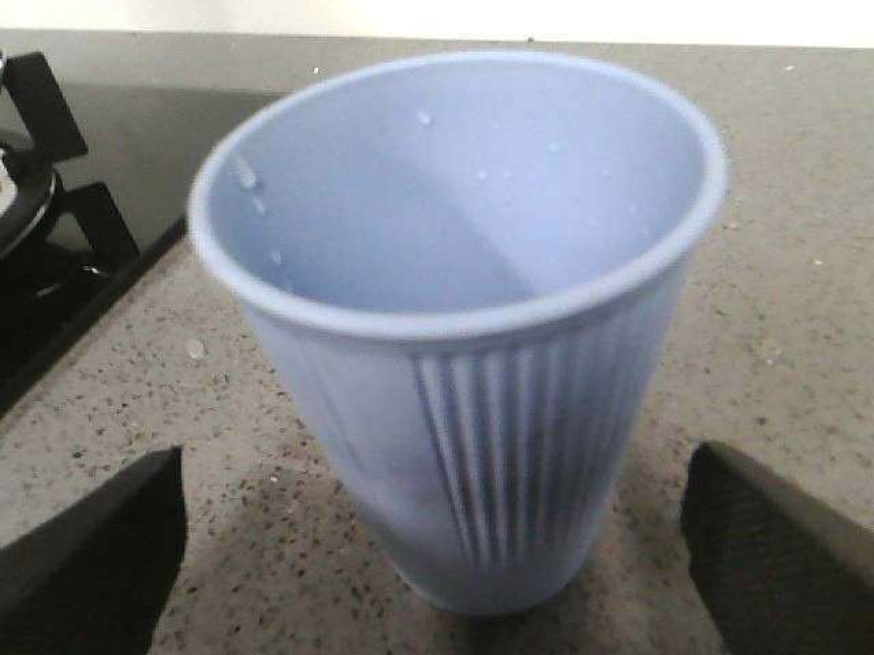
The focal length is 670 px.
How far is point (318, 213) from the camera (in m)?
0.14
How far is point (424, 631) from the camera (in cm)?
15.8
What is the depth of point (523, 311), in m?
0.08
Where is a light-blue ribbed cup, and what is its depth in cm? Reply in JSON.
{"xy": [451, 239], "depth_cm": 15.4}
